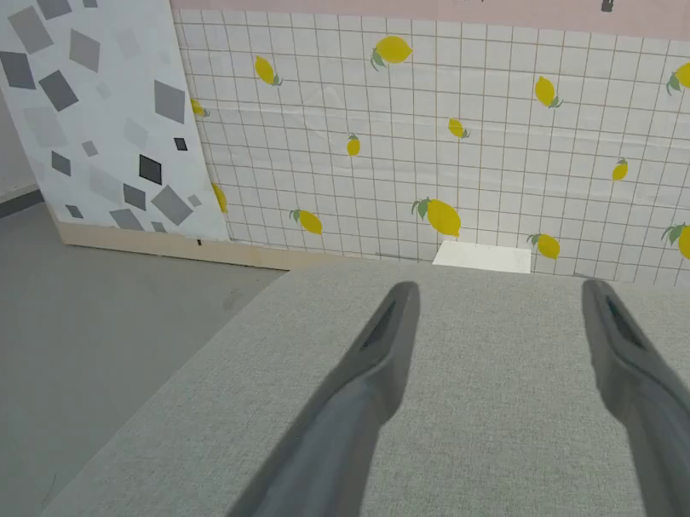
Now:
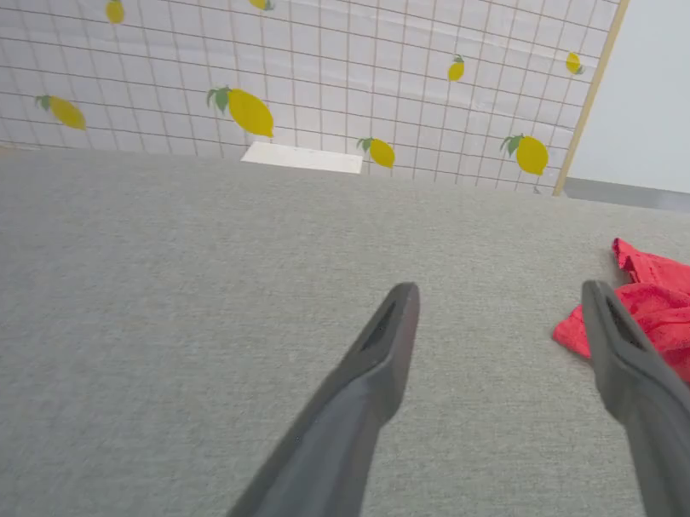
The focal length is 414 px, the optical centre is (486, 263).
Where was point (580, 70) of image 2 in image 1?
out of view
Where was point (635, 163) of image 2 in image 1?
out of view
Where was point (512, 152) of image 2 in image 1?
[674, 240]
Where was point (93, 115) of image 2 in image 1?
[327, 223]
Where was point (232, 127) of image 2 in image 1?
[428, 229]
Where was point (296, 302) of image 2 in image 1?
[557, 395]
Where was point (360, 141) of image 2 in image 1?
[530, 237]
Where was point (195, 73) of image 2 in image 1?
[405, 189]
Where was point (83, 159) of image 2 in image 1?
[367, 269]
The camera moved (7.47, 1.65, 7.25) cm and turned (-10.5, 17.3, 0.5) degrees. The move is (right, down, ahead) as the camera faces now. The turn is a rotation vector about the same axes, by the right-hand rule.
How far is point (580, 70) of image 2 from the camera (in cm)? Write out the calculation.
Same point in image 1: out of view, so can't triangulate
Depth by eye ~ 85.9 cm
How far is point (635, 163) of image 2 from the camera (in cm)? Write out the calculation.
Same point in image 1: out of view, so can't triangulate
Depth by eye ~ 120.5 cm
